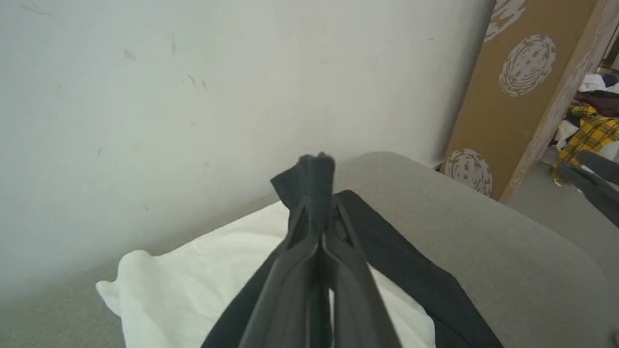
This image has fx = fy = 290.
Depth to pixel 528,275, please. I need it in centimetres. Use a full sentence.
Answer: The depth of pixel 528,275 is 39.0 centimeters.
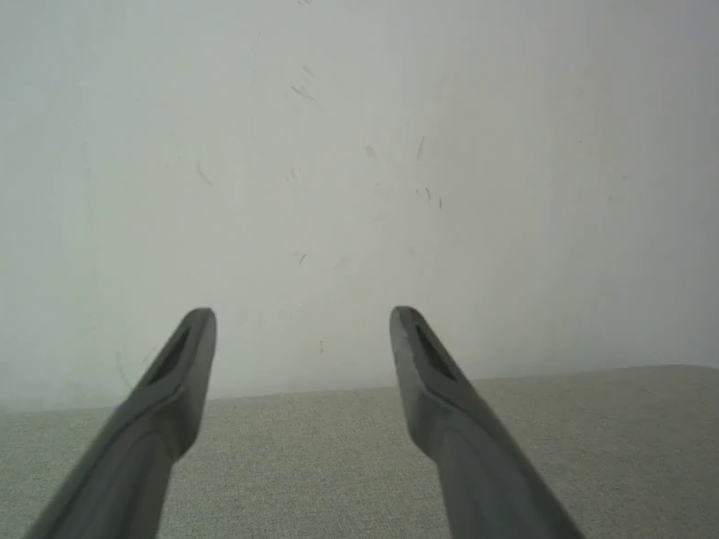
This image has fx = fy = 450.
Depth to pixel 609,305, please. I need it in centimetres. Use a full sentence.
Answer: The depth of pixel 609,305 is 71.6 centimeters.
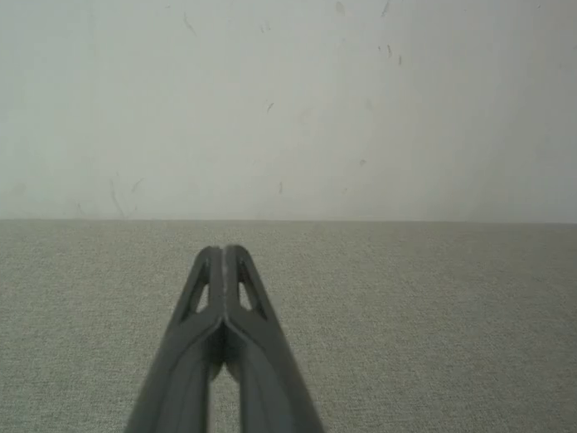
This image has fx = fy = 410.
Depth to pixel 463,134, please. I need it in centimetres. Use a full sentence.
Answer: The depth of pixel 463,134 is 67.5 centimeters.
